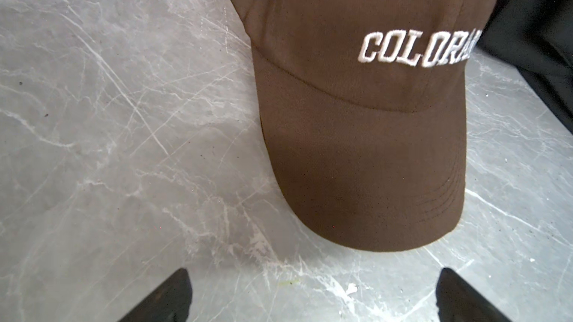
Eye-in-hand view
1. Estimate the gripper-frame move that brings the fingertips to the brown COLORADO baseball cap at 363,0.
Right by 1.0 in / up by 3.5 in / forward by 3.5 in.
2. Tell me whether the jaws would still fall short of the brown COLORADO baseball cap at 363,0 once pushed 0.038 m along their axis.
Yes.
